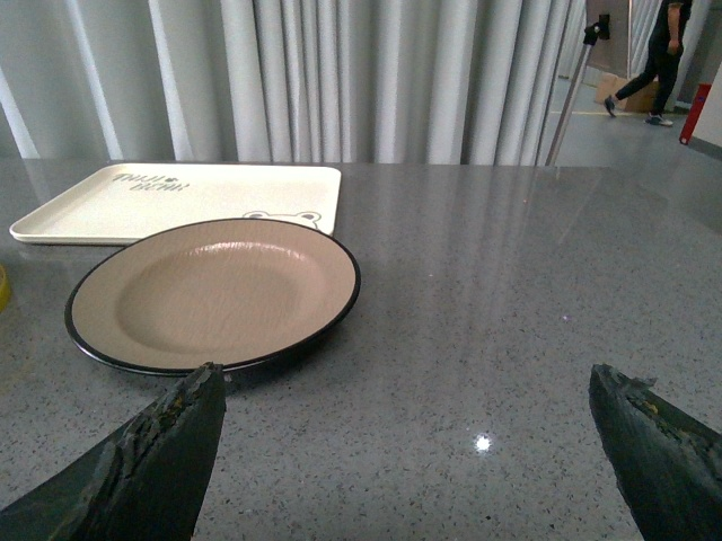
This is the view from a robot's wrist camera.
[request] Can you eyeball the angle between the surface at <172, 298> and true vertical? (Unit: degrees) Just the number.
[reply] 88
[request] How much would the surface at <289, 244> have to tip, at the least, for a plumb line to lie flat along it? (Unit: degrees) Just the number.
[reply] 54
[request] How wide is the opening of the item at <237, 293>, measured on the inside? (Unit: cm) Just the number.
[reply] 21
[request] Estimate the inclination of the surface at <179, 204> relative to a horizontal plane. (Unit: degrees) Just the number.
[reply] 1
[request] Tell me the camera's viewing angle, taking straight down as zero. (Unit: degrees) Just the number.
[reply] 60
